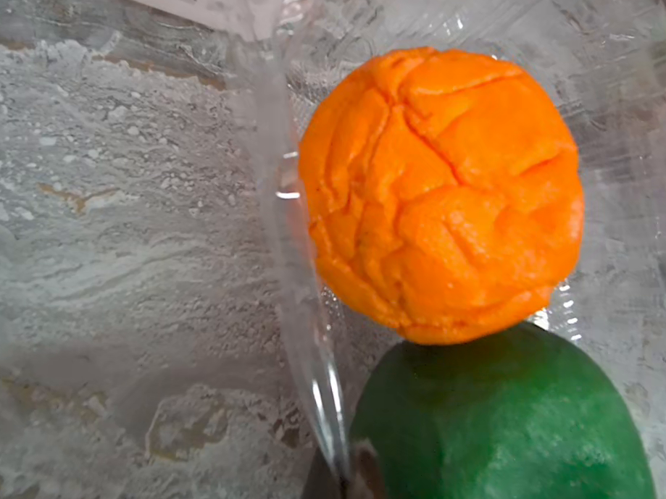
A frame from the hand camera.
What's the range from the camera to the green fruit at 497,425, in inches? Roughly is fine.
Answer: About 4 in.
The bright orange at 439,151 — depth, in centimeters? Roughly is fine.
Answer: About 11 cm.
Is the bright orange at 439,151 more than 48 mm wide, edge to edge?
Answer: Yes.
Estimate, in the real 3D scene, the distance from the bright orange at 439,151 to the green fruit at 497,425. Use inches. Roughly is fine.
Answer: About 2 in.
